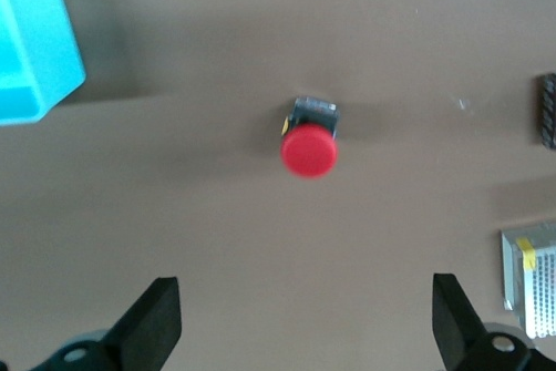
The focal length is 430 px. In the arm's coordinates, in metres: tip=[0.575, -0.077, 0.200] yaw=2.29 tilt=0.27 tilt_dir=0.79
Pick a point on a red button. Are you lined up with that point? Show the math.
Red button: pixel (309, 143)
Where the gripper would land: (315, 146)
Offset right in the image ≈ -0.004 m
Offset up in the image ≈ 0.003 m
Image right, in the arm's axes = (cos(yaw), sin(yaw)) = (cos(2.29), sin(2.29)) = (-0.659, 0.752)
Image up, in the arm's axes = (-sin(yaw), cos(yaw)) = (-0.752, -0.659)
Move = offset right · image right + offset up · image up = -0.004 · (-0.659, 0.752) + 0.003 · (-0.752, -0.659) = (0.000, -0.005) m
New position = tip + move = (0.575, -0.077) + (0.000, -0.005) = (0.575, -0.082) m
Distance to move = √(0.000² + (-0.005)²) = 0.005 m
Lined up (within 0.02 m)? 0.005 < 0.02, so yes
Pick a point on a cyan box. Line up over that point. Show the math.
Cyan box: pixel (29, 37)
Where the gripper would land: (315, 146)
Offset right in the image ≈ -0.183 m
Offset up in the image ≈ 0.075 m
Image right, in the arm's axes = (cos(yaw), sin(yaw)) = (cos(2.29), sin(2.29)) = (-0.659, 0.752)
Image up, in the arm's axes = (-sin(yaw), cos(yaw)) = (-0.752, -0.659)
Move = offset right · image right + offset up · image up = -0.183 · (-0.659, 0.752) + 0.075 · (-0.752, -0.659) = (0.064, -0.187) m
New position = tip + move = (0.575, -0.077) + (0.064, -0.187) = (0.639, -0.264) m
Distance to move = √(0.064² + (-0.187)²) = 0.198 m
Lined up to begin with (within 0.02 m)? 0.198 ≥ 0.02, so no
